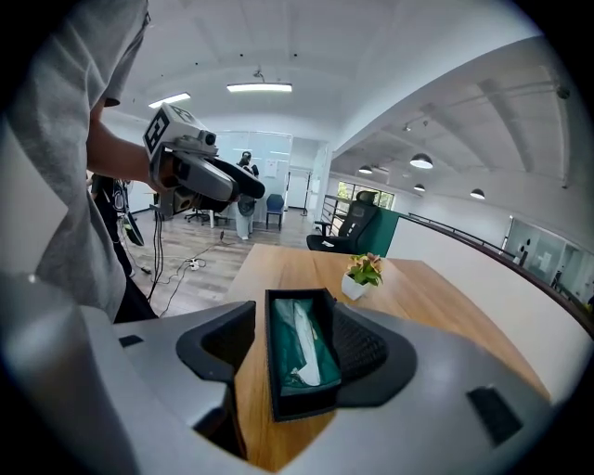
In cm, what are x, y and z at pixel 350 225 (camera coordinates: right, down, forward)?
(68.7, -11.5, 171.9)

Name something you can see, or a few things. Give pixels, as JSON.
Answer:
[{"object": "teal-green pack", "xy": [319, 366]}]

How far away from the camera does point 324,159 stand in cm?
340.5

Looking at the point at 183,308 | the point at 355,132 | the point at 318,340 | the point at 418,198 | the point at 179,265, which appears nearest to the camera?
the point at 318,340

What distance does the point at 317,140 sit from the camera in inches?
123.70

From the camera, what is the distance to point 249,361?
19.1 cm

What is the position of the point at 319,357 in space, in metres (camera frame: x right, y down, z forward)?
(0.031, 0.165, 0.151)

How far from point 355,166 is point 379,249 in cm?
469.5

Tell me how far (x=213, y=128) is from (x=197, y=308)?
164.93 inches

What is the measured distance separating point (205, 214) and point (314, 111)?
3796 mm

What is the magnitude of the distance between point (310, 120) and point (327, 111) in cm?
48.2

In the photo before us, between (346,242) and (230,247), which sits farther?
(230,247)

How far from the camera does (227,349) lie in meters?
0.072

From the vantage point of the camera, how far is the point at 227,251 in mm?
2041

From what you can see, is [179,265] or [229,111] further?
[229,111]

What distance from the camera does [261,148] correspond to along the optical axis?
3.216m

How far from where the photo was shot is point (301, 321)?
0.196m

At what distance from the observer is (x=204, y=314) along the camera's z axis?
7.5 centimetres
